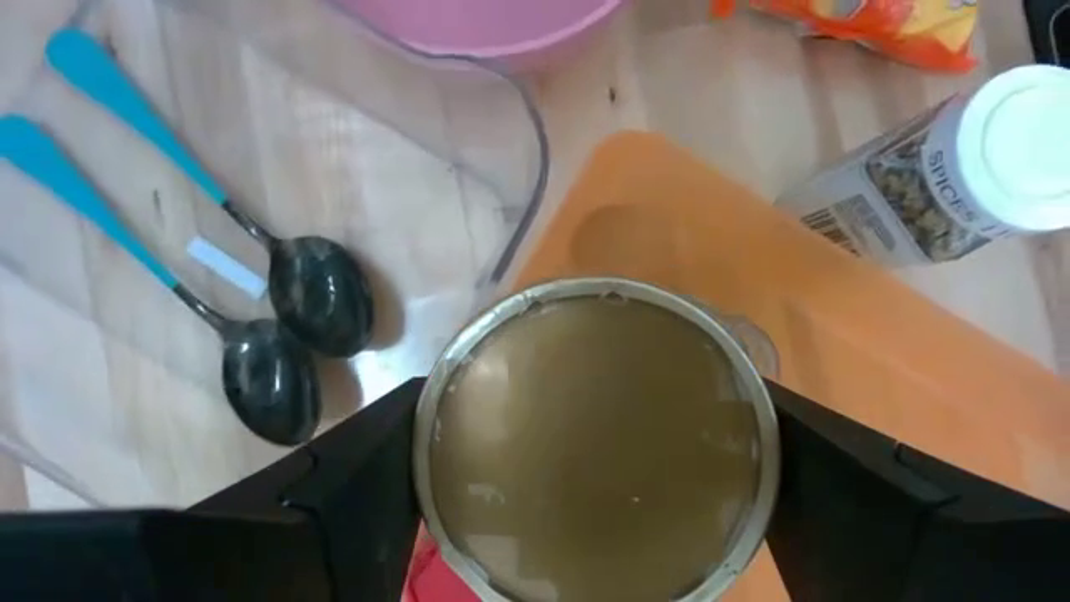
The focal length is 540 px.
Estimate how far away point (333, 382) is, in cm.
24.6
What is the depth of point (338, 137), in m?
0.249
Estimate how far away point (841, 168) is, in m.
0.196
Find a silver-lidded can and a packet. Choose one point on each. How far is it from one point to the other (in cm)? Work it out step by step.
Silver-lidded can: pixel (596, 457), depth ≈ 8.8 cm
Packet: pixel (915, 30), depth ≈ 22.9 cm
Difference across the image ≈ 20.8 cm
Depth difference = 22.9 - 8.8 = 14.1 cm
Straight-line distance = sqrt(difference across the image^2 + depth difference^2) = sqrt(20.8^2 + 14.1^2) = 25.1 cm
